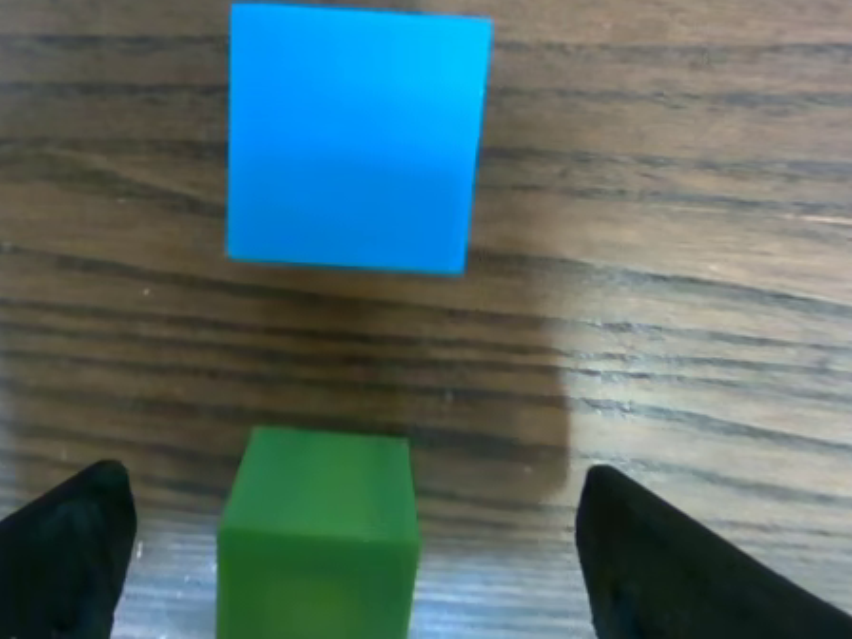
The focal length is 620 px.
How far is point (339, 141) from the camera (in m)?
0.067
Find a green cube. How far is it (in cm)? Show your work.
Pixel: (318, 527)
Opposite edges: (217, 532), (419, 532)
Span in the image = 419 - 217 = 202 px
Physical span ≈ 2.6 cm
Depth = focal length · physical span / span in the image = 620 · 2.6 / 202 = 8.0 cm
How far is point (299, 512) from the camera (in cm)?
8.4
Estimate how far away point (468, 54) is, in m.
0.063
